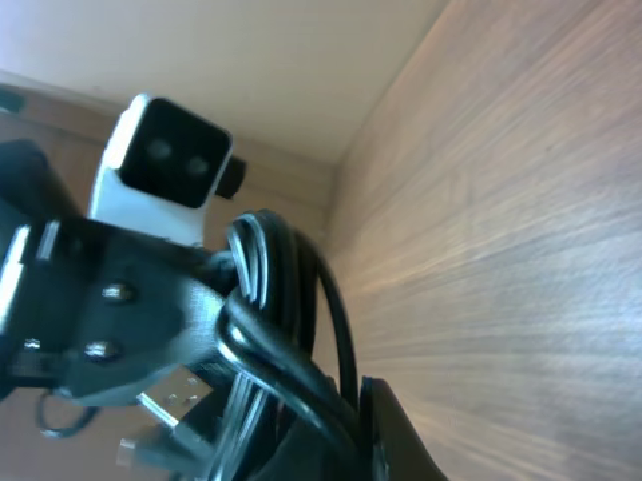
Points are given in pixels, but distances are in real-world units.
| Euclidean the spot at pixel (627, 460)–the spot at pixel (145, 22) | 85.1cm |
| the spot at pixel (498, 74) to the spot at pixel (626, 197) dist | 21.5cm |
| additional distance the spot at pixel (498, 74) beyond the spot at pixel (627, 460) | 20.3cm |
